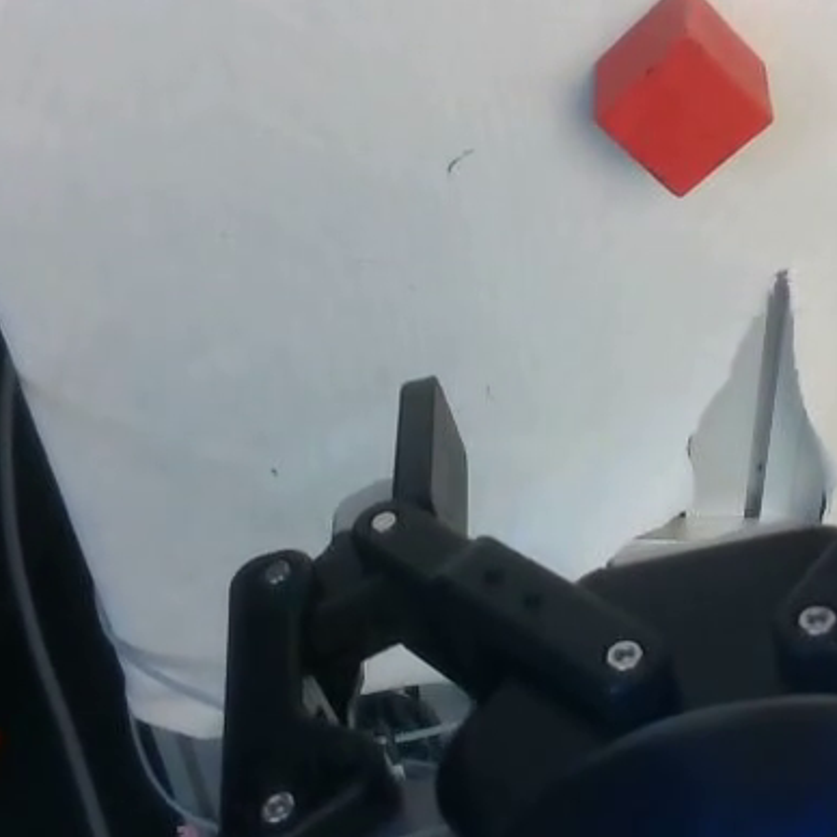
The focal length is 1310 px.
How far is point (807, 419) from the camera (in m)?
0.643
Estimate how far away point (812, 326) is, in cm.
62.0
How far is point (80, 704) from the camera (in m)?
1.050
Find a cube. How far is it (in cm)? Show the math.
Position in the image: (682, 89)
Endpoints: (623, 149), (740, 38)
Apparent size = √((740 - 623)² + (149 - 38)²) = 161 px
True size ≈ 6.4 cm
Depth = focal length · true size / apparent size = 1310 · 6.4 / 161 = 52.1 cm
